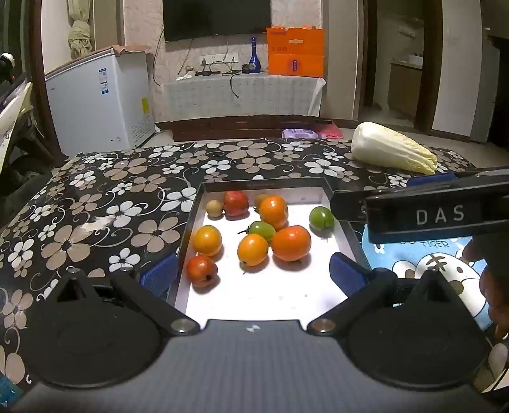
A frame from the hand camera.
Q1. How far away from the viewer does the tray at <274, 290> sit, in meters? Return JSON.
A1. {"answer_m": 0.221}

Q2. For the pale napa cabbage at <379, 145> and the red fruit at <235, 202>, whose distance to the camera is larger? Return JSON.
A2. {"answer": "pale napa cabbage"}

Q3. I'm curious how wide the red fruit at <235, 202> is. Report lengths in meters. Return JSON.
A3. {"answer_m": 0.032}

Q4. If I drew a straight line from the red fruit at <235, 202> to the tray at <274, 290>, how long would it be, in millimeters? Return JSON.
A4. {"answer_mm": 126}

